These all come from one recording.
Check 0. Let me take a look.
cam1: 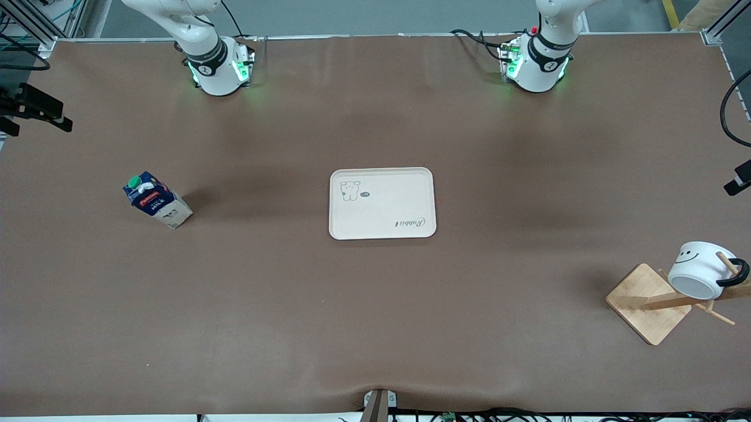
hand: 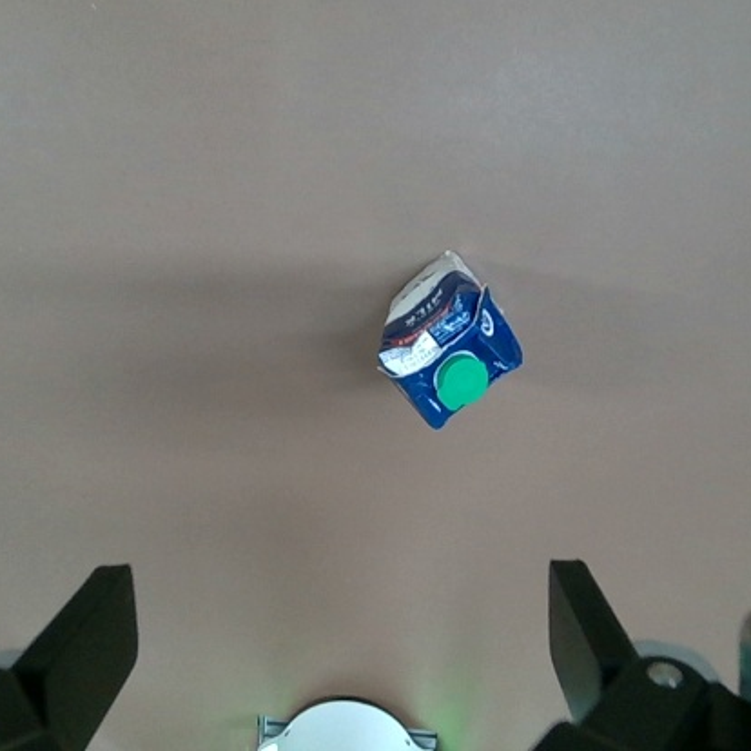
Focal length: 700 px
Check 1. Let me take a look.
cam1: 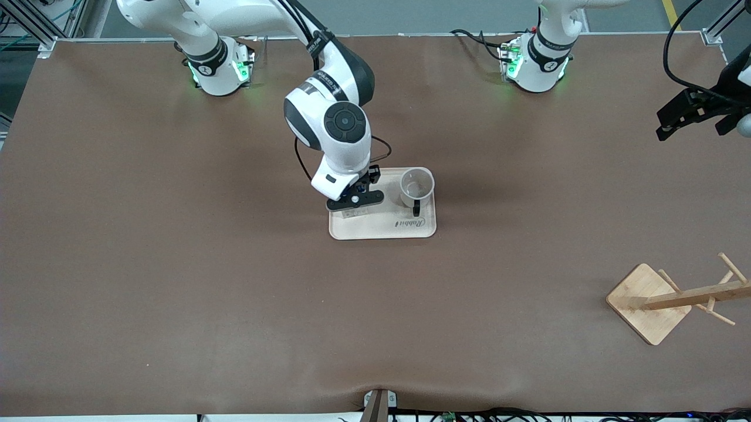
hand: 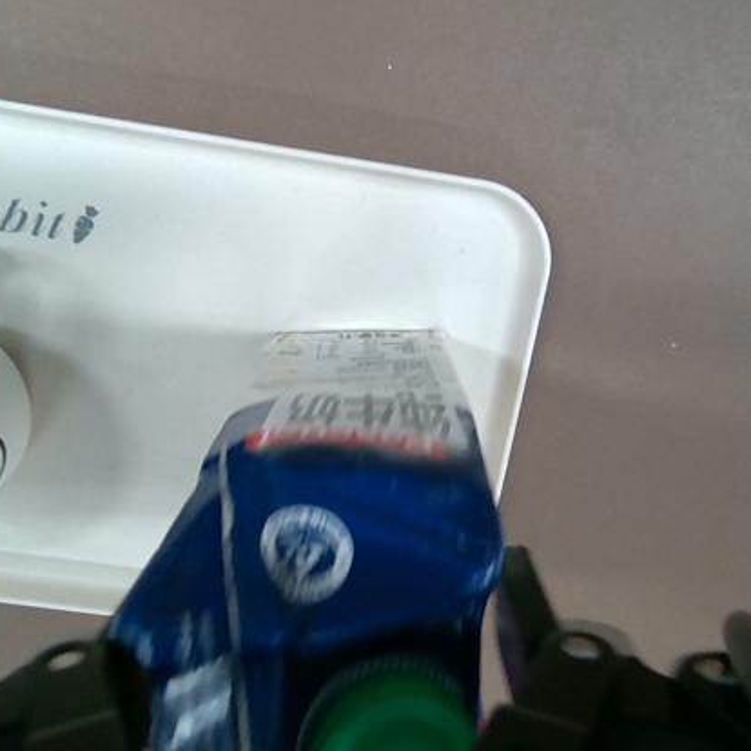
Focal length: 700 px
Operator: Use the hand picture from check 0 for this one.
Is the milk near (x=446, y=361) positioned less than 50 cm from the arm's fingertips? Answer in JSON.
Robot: {"estimate": true}
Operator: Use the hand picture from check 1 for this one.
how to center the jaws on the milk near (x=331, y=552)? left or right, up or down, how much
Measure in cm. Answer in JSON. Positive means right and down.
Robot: {"right_cm": 0.0, "down_cm": -2.1}
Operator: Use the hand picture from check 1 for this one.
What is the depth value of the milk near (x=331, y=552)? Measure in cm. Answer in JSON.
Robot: {"estimate_cm": 12.7}
